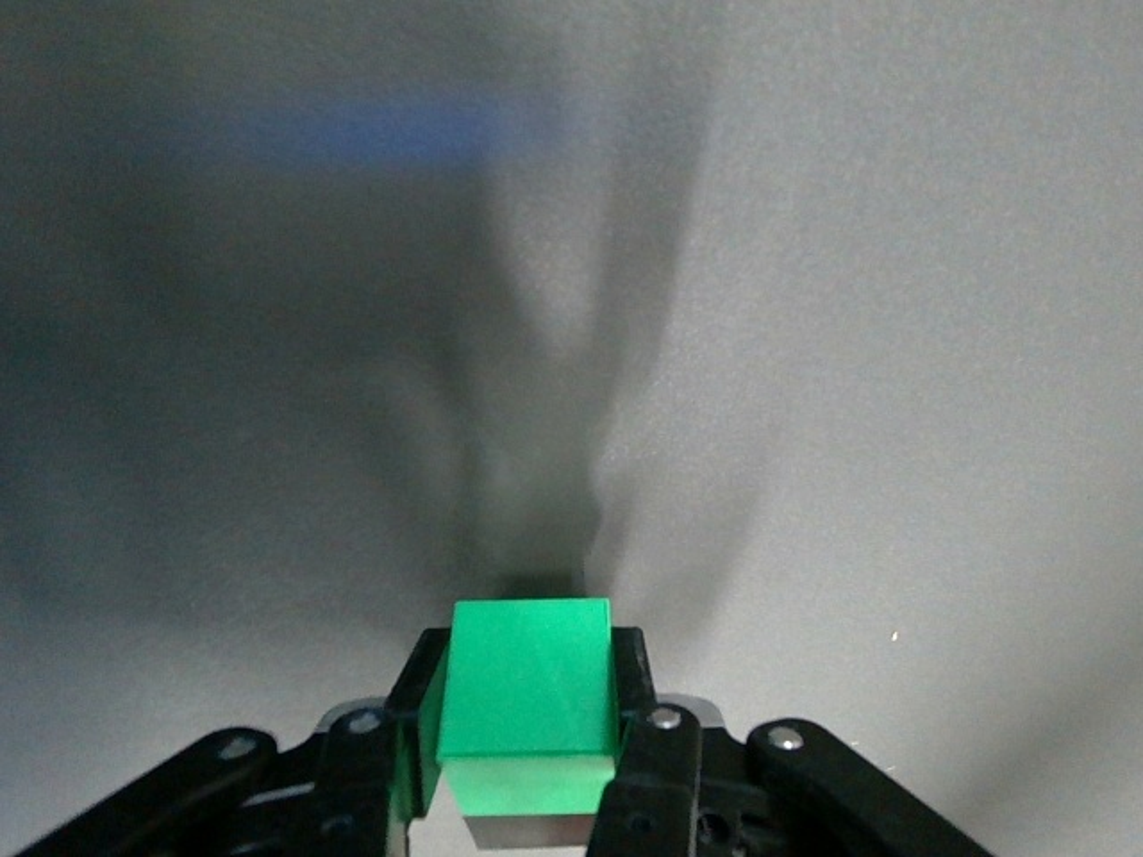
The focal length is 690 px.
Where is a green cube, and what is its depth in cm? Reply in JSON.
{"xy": [529, 723], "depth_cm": 13.2}
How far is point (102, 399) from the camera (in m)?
0.126
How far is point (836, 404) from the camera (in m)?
0.154
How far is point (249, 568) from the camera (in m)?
0.158
